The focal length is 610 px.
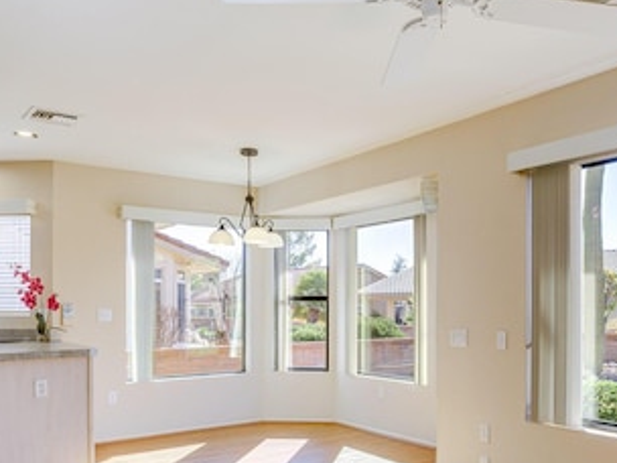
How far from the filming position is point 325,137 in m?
5.06

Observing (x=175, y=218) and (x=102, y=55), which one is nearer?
(x=102, y=55)

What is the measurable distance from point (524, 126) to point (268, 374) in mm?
4047

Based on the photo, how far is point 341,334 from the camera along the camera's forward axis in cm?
657

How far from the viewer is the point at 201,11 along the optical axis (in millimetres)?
3036

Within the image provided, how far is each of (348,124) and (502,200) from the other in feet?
4.38

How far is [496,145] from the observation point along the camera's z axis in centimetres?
410

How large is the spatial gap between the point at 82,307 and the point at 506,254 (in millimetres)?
3964

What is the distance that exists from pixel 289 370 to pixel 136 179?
250 cm

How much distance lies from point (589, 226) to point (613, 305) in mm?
501

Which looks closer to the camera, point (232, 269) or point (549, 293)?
point (549, 293)

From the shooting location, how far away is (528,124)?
388 cm

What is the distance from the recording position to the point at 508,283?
3.89 meters

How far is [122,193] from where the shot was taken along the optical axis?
632 cm

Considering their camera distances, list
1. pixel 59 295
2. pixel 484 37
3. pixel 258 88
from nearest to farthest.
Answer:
pixel 484 37 < pixel 258 88 < pixel 59 295

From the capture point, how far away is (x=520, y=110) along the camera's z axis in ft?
12.9

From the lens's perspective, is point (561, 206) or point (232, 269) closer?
point (561, 206)

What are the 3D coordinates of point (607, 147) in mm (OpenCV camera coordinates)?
(1674, -470, 3329)

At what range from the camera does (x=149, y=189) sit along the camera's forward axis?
6.46m

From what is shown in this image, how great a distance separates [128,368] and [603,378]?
14.5 feet

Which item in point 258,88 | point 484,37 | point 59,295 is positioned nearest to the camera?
point 484,37

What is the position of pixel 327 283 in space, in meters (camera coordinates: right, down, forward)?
(0.23, 0.58, 6.71)

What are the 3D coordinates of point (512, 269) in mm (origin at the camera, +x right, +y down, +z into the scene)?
(1333, 244, 3868)
